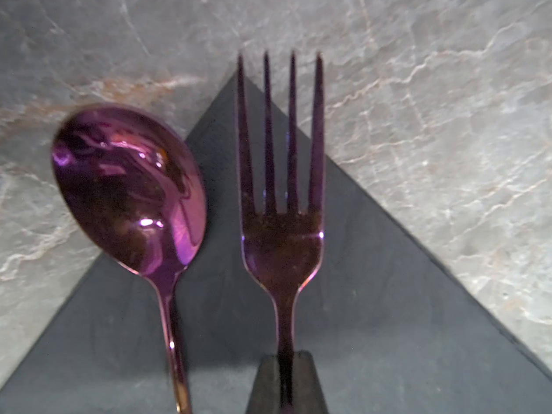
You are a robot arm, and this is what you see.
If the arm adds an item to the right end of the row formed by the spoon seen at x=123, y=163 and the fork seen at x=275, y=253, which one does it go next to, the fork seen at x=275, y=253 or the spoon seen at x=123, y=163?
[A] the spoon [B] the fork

[B] the fork

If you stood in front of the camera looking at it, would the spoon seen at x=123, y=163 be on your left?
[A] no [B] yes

[A] no

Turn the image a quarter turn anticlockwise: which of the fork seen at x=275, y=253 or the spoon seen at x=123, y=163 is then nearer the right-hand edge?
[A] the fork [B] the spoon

[A] the fork

